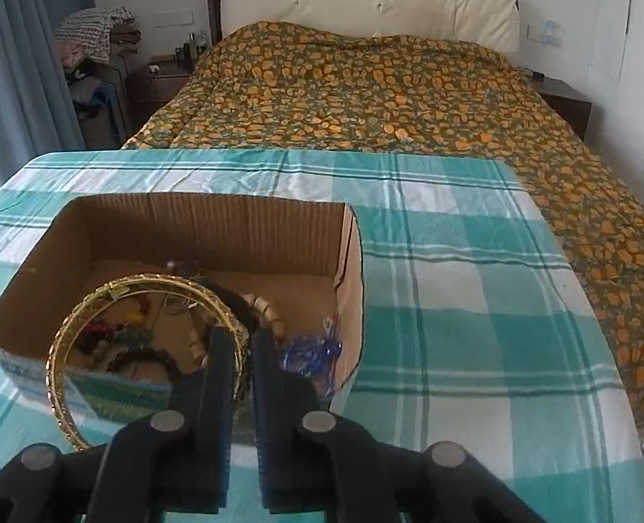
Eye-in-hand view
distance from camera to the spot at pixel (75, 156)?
I'd estimate 655 mm.
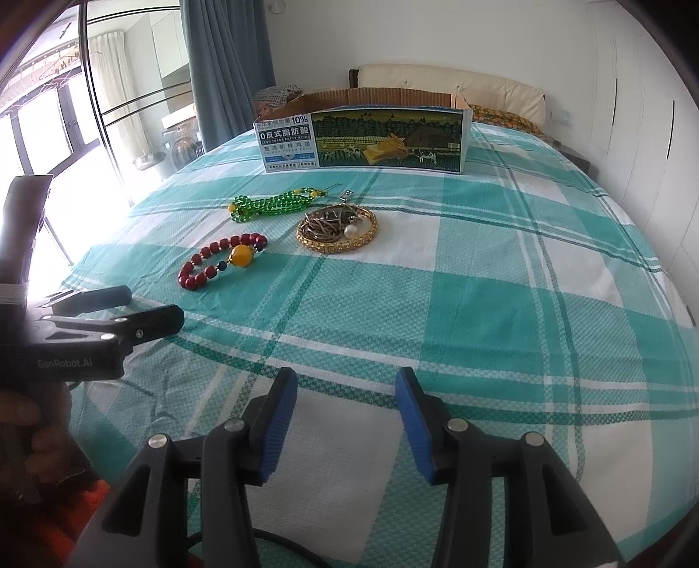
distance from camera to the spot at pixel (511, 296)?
I'd estimate 152 mm.
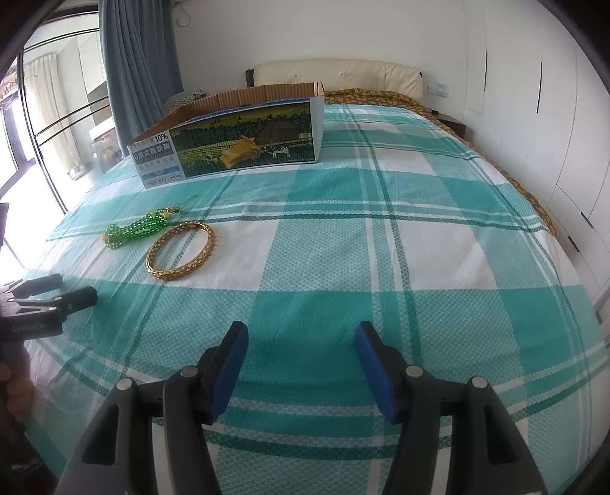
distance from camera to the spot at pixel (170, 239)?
I'd estimate 200 mm.
